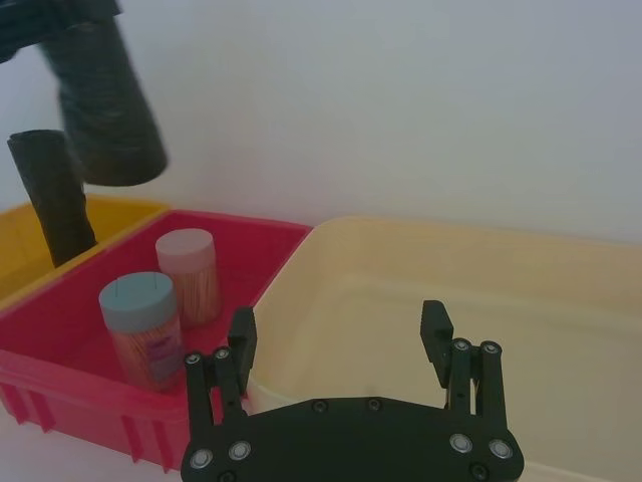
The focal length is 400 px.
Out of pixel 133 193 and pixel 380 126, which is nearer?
pixel 380 126

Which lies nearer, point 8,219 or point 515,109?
point 515,109

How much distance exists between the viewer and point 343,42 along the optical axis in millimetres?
352

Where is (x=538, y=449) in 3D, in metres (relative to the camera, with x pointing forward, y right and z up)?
(0.265, 0.146, -0.142)

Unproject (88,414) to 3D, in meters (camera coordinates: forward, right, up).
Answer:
(0.245, -0.147, -0.109)

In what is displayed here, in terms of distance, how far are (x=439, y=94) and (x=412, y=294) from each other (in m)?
0.197

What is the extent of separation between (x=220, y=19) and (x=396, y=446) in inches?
15.77

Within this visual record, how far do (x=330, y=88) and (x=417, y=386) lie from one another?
27.7 centimetres

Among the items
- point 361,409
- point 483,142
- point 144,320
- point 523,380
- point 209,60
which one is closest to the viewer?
point 361,409

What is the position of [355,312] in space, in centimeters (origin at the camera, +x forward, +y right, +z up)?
(39.2, 3.2, -7.2)

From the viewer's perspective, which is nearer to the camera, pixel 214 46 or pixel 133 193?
pixel 214 46

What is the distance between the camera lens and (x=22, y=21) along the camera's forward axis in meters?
0.185

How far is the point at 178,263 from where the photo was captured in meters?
0.334

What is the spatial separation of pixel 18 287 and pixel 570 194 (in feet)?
1.873

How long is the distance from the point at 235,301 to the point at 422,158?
236mm

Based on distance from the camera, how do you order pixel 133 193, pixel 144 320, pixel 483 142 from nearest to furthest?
1. pixel 144 320
2. pixel 483 142
3. pixel 133 193

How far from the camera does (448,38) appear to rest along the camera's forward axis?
0.323m

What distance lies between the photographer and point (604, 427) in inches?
10.91

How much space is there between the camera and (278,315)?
31.1 cm

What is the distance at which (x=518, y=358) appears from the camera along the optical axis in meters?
0.333

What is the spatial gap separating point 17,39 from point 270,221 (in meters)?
0.261

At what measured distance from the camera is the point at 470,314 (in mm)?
384

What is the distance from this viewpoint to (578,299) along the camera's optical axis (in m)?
0.371
